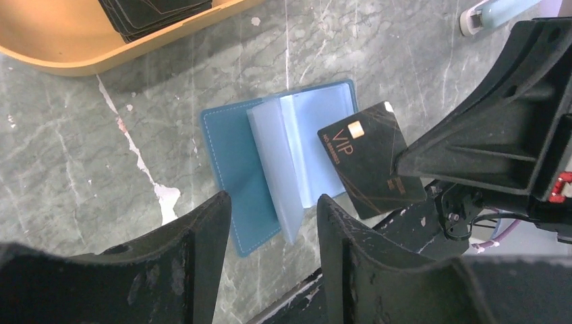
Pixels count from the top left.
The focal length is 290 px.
### By how much should the gripper move forward to bring its tips level with the open card holder at [233, 148]?
0.065 m

### How far left/right must the TCP travel to sit in line with the open card holder at [233, 148]?
left by 0.034 m

